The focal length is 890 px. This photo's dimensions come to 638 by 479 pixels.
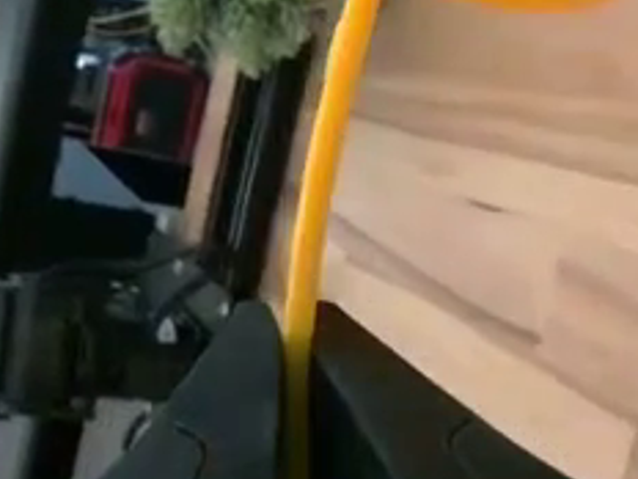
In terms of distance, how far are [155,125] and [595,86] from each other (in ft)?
8.48

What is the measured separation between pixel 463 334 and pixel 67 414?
0.883 feet

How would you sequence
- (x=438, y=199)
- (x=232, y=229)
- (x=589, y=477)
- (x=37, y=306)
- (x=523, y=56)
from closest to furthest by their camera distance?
(x=589, y=477) < (x=523, y=56) < (x=438, y=199) < (x=37, y=306) < (x=232, y=229)

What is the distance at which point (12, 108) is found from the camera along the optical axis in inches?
29.86

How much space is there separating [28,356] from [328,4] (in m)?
0.27

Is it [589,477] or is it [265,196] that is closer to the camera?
[589,477]

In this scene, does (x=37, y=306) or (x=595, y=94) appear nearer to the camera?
(x=595, y=94)

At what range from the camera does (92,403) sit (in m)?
0.54

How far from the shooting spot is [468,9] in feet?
1.33

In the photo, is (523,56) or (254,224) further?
(254,224)

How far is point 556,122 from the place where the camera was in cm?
34.3

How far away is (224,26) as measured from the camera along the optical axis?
421 millimetres

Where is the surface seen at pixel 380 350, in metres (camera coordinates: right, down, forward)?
(0.006, 0.011, 0.093)

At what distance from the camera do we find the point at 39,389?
1.692ft

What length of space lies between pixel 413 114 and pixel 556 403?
166 millimetres

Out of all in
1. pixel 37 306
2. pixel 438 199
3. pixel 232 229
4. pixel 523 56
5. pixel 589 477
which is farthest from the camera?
pixel 232 229

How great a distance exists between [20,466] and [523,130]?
27.37 inches

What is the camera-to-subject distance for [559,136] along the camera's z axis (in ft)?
1.12

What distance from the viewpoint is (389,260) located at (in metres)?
0.43

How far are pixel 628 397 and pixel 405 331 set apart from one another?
0.432ft

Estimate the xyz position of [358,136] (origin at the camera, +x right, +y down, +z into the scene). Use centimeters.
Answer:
(2.0, -5.5, 47.9)

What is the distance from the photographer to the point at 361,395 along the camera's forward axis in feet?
0.27

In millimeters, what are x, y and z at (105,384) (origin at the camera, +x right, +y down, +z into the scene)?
(-132, 88, 543)
